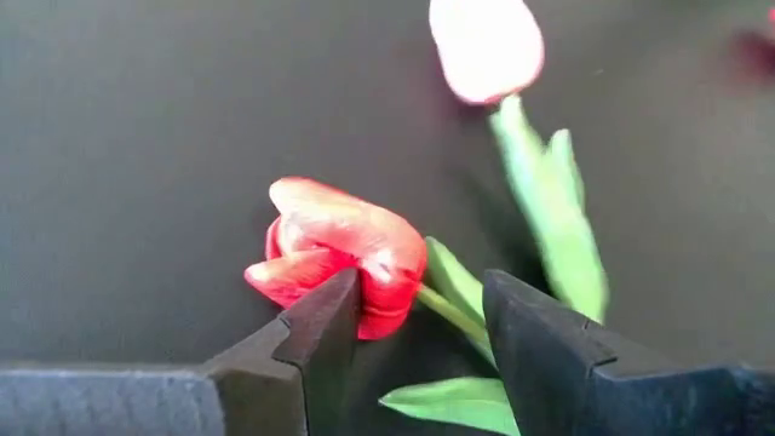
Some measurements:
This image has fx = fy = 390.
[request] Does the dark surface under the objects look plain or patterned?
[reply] Plain, with no pattern
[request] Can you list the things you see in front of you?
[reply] I see a red tulip, a pale pink-white tulip with green leaves, a blurry red thing at the edge, a dark surface and my gripper's two jaws.
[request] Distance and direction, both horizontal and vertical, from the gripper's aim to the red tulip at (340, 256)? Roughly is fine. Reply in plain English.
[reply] Go 2 cm to the left and 1 cm up.
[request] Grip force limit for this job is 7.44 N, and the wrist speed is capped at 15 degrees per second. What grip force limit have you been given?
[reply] My grip force limit for this job is 7.44 N.
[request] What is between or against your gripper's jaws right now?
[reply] A red tulip
